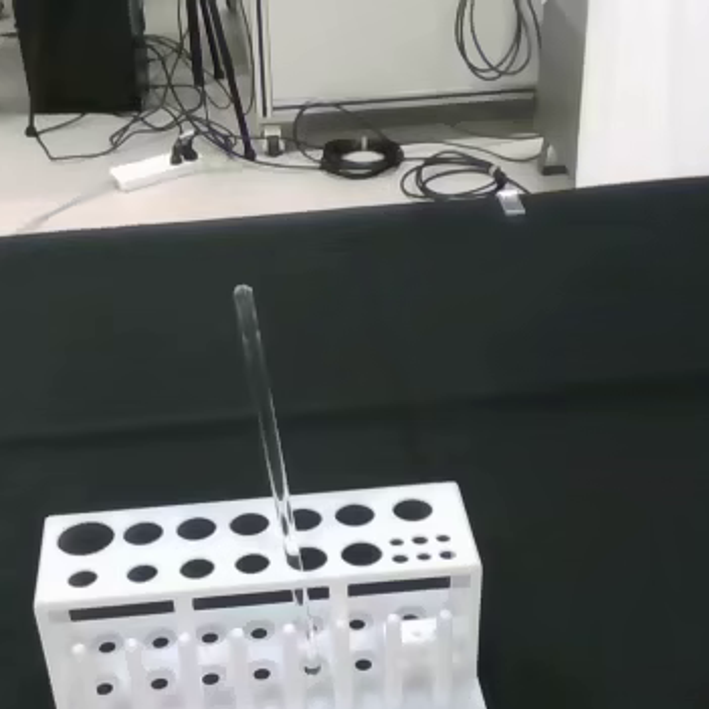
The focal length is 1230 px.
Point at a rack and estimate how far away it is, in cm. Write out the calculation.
Position in the image: (67, 677)
Endpoints: (41, 643), (480, 599)
Apparent span = sqrt((480 - 41)**2 + (643 - 599)**2) = 441 px
Real span ~ 22.7 cm
Depth = focal length * real span / apparent span = 1230 * 22.7 / 441 = 63.3 cm
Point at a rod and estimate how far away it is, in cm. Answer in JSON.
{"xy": [269, 433], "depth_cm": 58.6}
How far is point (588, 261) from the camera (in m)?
1.065
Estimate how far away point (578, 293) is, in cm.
102.1
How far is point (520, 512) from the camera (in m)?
0.799
